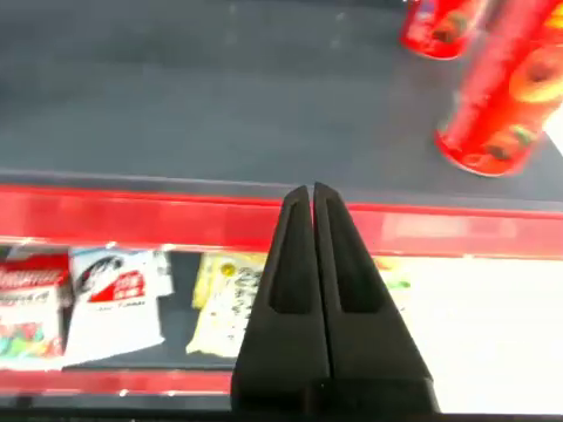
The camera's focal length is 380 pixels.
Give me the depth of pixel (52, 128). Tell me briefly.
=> Approximately 272 mm.
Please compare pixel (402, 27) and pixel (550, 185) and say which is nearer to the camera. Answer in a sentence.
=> Pixel (550, 185) is closer.
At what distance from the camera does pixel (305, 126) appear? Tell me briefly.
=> 302 mm, roughly.
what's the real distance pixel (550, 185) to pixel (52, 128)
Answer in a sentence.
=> My estimate is 363 mm.
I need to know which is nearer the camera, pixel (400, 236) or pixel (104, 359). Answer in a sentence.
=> That's pixel (400, 236).
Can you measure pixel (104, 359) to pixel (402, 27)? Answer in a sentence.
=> They're about 598 mm apart.
